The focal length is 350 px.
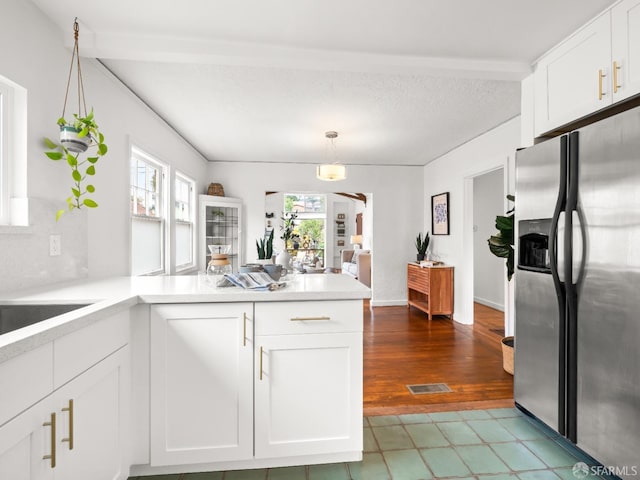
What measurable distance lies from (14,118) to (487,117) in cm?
375

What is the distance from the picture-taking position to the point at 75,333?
1.18 metres

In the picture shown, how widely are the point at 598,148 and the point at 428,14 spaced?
1.09 metres

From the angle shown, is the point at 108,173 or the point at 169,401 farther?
the point at 108,173

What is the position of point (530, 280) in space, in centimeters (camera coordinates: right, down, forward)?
(122, 23, 202)

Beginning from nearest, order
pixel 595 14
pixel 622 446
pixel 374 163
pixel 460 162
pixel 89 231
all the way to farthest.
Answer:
pixel 622 446
pixel 595 14
pixel 89 231
pixel 460 162
pixel 374 163

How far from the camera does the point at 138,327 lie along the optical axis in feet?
5.08

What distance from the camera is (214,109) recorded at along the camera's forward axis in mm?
3326

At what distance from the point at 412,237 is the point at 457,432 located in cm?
406

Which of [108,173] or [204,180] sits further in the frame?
[204,180]

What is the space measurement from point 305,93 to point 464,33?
1327 mm

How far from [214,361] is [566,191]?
1.89 m

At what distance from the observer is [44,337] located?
3.29ft

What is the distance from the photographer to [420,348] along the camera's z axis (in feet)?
11.7

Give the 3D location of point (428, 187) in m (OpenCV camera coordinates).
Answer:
(1.77, -0.85, 5.66)

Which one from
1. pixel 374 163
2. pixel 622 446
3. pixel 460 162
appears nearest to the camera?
pixel 622 446

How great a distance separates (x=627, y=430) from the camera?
4.75 ft

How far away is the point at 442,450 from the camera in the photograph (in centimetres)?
185

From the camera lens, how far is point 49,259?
1.86 meters

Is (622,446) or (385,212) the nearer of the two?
(622,446)

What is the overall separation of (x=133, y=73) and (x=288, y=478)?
2.82 meters

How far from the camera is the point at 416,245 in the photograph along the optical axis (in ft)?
18.6

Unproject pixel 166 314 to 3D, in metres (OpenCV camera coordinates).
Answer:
(-0.68, 0.33, 1.55)
